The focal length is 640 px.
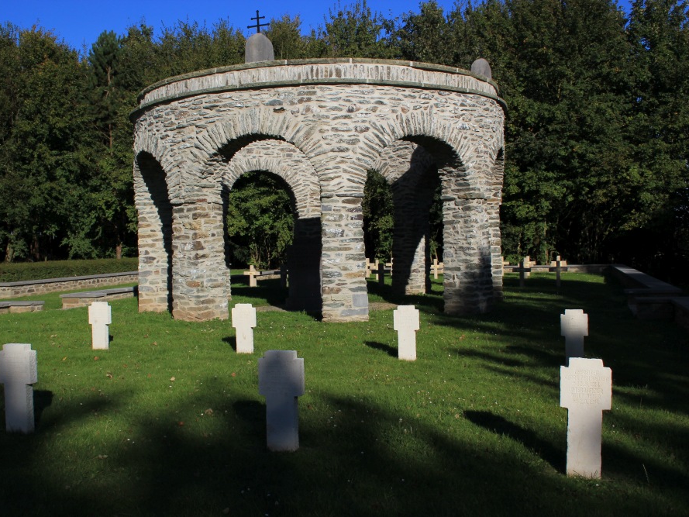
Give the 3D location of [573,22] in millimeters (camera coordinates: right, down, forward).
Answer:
(11394, -11784, 32298)

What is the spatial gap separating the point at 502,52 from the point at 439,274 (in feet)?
42.8

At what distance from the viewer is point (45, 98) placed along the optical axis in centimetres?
3215

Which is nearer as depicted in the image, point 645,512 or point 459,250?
point 645,512

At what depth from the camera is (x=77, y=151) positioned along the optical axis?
110ft

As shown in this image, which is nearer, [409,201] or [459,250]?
[459,250]

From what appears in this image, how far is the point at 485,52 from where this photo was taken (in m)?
33.1

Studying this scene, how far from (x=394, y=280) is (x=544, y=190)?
13.2 metres

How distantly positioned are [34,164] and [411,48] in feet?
66.4

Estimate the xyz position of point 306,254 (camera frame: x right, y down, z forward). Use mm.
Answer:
(-1015, -104, 17188)

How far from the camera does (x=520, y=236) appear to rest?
3115 cm

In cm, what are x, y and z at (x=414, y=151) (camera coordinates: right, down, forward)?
(198, -304, 1832)

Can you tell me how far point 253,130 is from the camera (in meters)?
12.7

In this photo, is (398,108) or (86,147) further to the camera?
(86,147)

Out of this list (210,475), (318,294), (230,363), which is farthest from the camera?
(318,294)

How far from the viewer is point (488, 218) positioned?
52.3 ft

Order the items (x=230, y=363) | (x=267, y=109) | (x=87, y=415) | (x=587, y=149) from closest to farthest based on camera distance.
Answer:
(x=87, y=415), (x=230, y=363), (x=267, y=109), (x=587, y=149)

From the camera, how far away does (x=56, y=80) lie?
32.5 m

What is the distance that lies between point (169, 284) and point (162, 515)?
1208 cm

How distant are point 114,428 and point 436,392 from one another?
336 cm

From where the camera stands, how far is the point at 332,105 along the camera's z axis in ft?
41.0

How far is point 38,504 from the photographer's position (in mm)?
4363

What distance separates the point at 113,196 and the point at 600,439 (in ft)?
106
